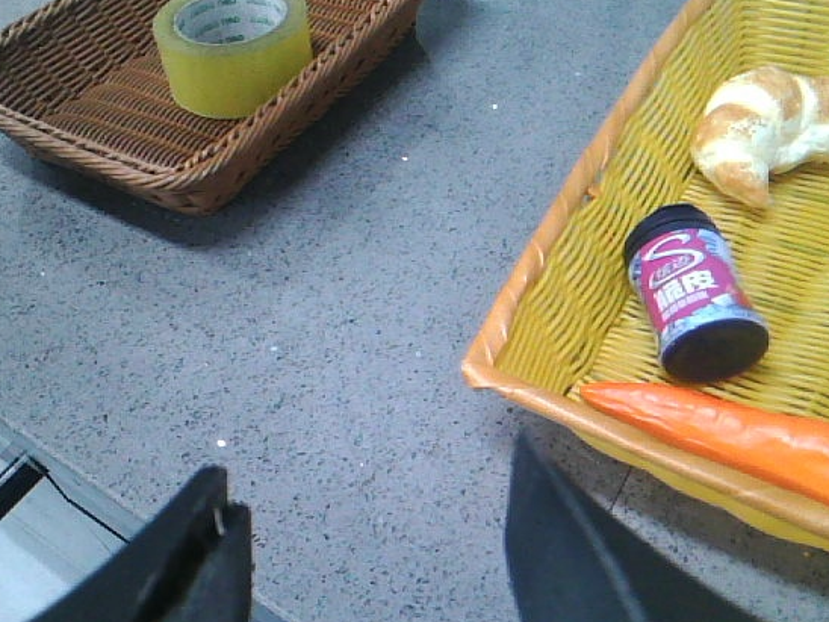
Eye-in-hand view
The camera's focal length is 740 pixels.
Q: To get the yellow basket @ (566, 327) out of the picture by the shortest sideways route, do I slide it right or left?
a. right b. left
A: a
Q: Which border of the frame, left or right, lies nearest the yellow basket @ (566, 327)?
a. left b. right
A: b
Q: Is the claim 'the tape is not on the left side of the photo' correct?
a. no b. yes
A: a
